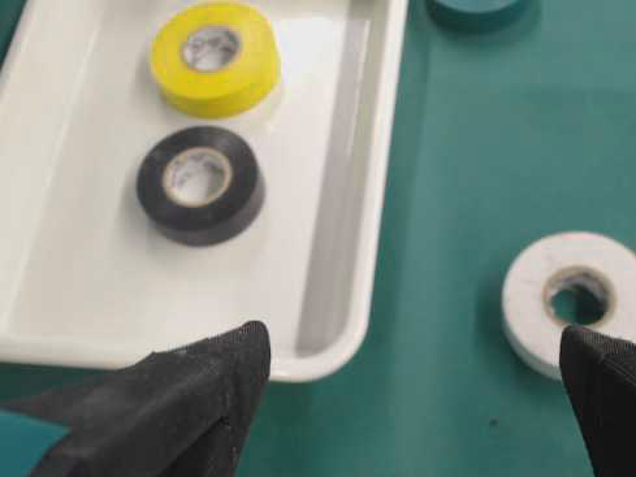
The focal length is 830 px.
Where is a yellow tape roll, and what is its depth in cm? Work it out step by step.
Pixel: (215, 61)
Edges: (156, 79), (273, 40)
Size in the image = sqrt((273 - 156)**2 + (79 - 40)**2) = 123 px
Real size ~ 7.3 cm
Depth = focal length * real size / size in the image = 830 * 7.3 / 123 = 49.3 cm
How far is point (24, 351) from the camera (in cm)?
40.4
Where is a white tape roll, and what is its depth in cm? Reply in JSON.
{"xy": [565, 260], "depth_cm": 43.1}
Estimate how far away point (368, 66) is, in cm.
49.5
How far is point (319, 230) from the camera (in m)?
0.464
